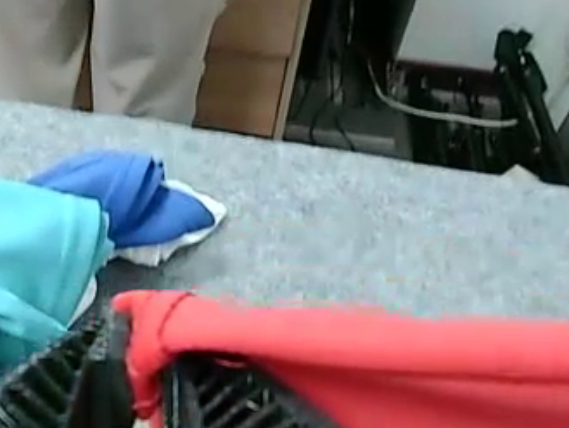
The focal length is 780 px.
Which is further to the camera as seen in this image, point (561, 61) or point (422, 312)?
point (561, 61)

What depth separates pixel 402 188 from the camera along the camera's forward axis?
58.3 cm

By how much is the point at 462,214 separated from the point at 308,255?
11.7cm

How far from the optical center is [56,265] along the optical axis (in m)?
0.41

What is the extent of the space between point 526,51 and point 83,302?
115.3 centimetres

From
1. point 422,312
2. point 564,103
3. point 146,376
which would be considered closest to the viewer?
point 146,376

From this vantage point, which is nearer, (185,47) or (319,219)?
(319,219)

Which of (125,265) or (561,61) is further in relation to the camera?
(561,61)

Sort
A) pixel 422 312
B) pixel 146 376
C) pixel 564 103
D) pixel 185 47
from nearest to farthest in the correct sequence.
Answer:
pixel 146 376
pixel 422 312
pixel 185 47
pixel 564 103

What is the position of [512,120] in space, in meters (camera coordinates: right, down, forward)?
(0.382, -0.159, 1.404)

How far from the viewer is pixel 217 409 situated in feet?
0.35

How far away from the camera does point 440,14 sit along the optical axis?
55.45 inches

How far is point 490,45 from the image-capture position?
1451mm

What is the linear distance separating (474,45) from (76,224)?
1.16 meters

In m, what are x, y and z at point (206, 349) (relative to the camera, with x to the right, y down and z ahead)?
(-0.012, 0.021, 0.121)

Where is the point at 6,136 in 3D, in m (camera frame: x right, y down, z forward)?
(-0.215, -0.060, 0.586)

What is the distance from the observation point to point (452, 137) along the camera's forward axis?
147.8 cm

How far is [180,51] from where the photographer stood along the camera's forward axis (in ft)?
2.83

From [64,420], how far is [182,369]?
2.2 centimetres

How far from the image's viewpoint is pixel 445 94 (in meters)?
1.56

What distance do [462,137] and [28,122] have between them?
102.0 centimetres

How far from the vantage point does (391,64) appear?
4.998 feet

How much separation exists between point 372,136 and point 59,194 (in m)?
1.13
